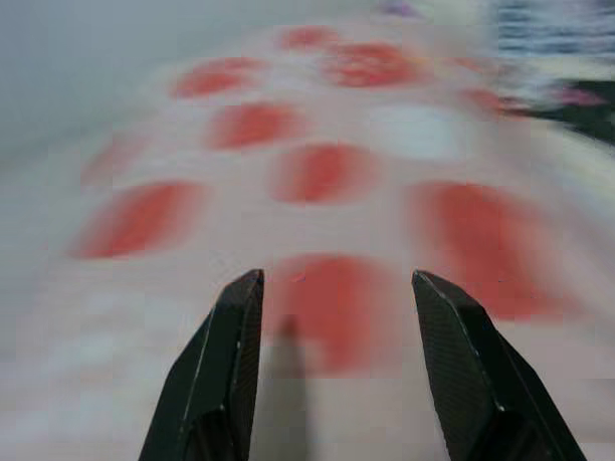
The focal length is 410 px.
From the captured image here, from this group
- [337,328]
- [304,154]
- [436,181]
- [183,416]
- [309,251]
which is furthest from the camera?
[304,154]

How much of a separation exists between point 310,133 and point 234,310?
13.6 cm

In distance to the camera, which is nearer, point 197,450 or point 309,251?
point 197,450

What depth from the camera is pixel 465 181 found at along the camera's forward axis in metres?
0.172

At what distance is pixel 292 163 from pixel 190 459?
0.470 feet

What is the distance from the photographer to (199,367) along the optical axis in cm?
7.3

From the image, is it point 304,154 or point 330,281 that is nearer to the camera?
point 330,281

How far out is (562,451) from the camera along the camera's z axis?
0.062 meters

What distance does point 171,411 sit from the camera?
0.067m

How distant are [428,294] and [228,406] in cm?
5.4

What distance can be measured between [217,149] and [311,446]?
0.493ft

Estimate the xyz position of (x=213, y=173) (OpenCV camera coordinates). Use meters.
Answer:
(-0.044, -0.027, 0.192)

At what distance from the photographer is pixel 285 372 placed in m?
0.118

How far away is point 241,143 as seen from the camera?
0.206 m

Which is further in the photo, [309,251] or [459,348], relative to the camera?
[309,251]

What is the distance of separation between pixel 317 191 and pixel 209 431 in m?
0.119

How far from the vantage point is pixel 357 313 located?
126mm

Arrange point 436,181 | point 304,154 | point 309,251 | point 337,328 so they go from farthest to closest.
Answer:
point 304,154, point 436,181, point 309,251, point 337,328

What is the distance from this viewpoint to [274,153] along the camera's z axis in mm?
194

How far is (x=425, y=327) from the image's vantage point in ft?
0.326

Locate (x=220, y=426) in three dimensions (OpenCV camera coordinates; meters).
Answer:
(-0.015, 0.034, 0.069)

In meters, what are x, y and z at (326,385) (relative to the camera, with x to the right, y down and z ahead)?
(0.006, 0.043, 0.113)
